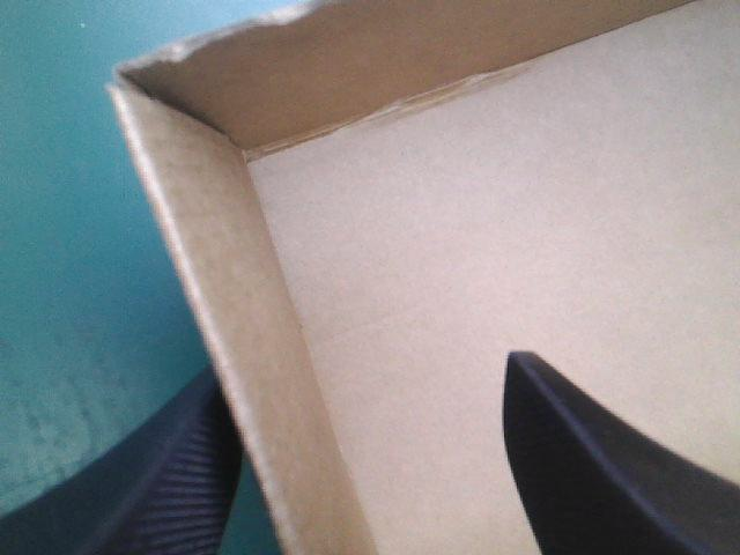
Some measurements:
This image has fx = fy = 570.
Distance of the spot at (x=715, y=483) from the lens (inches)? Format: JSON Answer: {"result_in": 2.8}
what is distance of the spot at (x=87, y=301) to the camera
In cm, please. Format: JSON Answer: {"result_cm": 20.3}
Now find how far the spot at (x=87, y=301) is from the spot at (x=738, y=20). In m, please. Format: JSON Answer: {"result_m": 0.265}
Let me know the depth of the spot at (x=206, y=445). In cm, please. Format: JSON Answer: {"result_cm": 9.6}
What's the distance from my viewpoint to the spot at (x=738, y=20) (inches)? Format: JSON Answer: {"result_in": 8.7}
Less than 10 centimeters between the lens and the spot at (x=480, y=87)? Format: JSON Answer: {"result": false}
